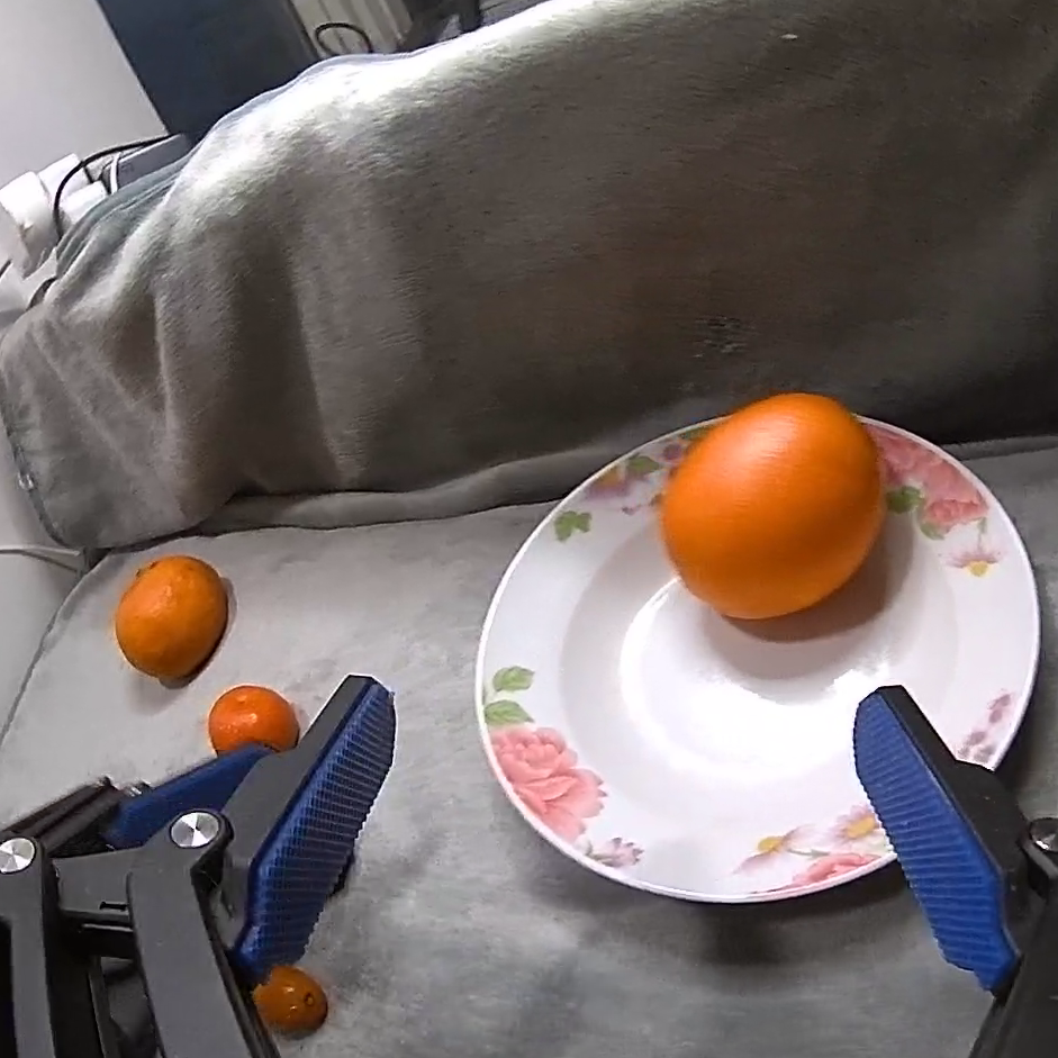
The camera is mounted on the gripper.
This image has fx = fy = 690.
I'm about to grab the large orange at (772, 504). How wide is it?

Approximately 70 mm.

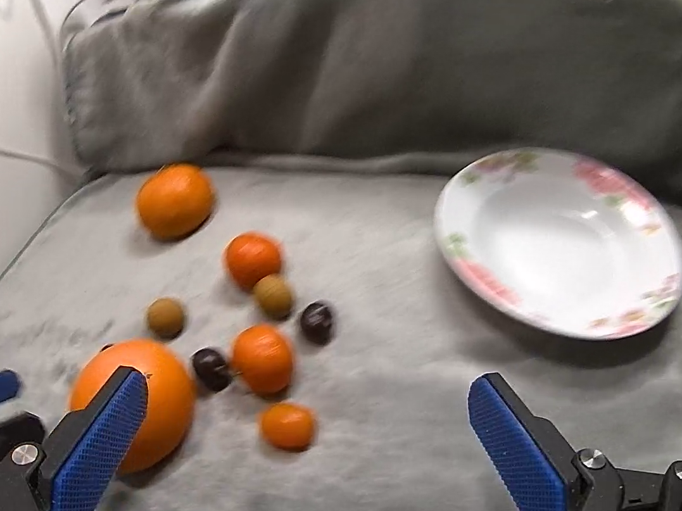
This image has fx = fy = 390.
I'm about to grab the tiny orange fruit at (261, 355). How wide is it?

Approximately 32 mm.

